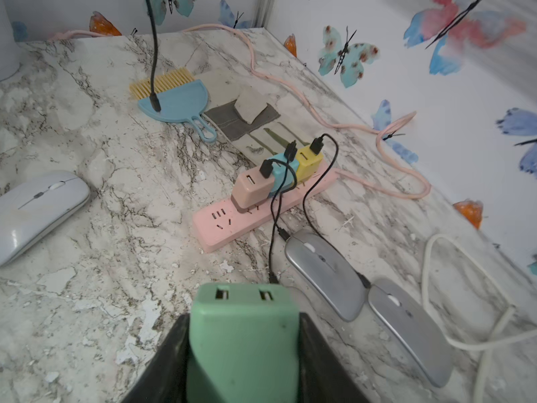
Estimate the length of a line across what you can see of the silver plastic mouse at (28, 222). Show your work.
Physical span ≈ 5.6 cm
Endpoints: (6, 193), (40, 238)
Span in pixels = √((40 − 6)² + (238 − 193)²) = 56 px
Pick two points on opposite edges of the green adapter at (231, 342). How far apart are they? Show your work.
Physical span ≈ 3.7 cm
Endpoints: (189, 342), (298, 343)
Span in pixels = √((298 − 189)² + (343 − 342)²) = 109 px
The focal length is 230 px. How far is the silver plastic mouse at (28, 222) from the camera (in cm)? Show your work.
Distance from the camera = focal length × physical span / span in pixels = 230 × 5.6 / 56 = 23.0 cm
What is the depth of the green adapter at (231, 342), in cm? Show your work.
Distance from the camera = focal length × physical span / span in pixels = 230 × 3.7 / 109 = 7.8 cm
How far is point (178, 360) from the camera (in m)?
0.07
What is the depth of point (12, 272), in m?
0.21
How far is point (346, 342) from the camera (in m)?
0.25
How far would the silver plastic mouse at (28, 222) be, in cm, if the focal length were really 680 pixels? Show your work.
Distance from the camera = focal length × physical span / span in pixels = 680 × 5.6 / 56 = 68.0 cm
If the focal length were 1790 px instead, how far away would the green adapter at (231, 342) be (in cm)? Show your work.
Distance from the camera = focal length × physical span / span in pixels = 1790 × 3.7 / 109 = 60.8 cm
